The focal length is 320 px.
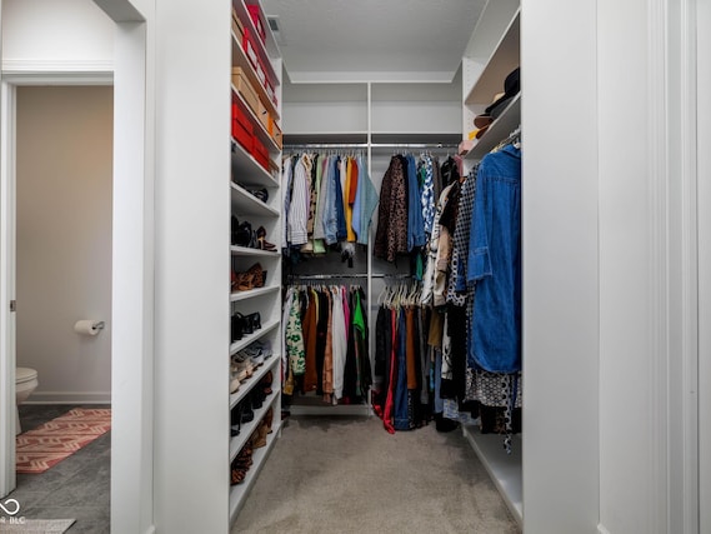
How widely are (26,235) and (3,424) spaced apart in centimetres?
174

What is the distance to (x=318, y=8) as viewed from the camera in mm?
1973

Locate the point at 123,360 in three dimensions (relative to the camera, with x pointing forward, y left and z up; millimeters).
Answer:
(1172, 819, -331)

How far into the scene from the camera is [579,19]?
1.16m

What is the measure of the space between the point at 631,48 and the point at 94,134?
3.46 meters

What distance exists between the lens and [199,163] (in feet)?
4.13

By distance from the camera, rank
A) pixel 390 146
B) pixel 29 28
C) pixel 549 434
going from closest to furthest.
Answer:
1. pixel 549 434
2. pixel 29 28
3. pixel 390 146

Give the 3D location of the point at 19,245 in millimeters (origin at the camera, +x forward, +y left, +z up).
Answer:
(2695, 2692, 171)

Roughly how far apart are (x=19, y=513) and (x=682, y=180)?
2881 mm

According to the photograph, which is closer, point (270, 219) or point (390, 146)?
point (270, 219)

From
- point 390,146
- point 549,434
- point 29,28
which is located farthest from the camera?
point 390,146

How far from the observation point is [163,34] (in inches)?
49.5

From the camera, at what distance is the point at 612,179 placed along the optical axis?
43.7 inches

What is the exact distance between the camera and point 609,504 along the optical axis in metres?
1.14

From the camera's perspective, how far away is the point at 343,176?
2276mm

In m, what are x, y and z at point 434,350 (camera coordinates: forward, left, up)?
(2.09, -0.52, -0.55)

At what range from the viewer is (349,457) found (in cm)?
187

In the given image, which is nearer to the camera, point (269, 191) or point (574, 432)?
point (574, 432)

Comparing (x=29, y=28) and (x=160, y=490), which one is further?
(x=29, y=28)

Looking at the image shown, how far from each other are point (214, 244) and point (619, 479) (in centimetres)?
169

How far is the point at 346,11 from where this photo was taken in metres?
1.99

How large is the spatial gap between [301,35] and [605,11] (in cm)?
179

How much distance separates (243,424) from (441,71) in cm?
278
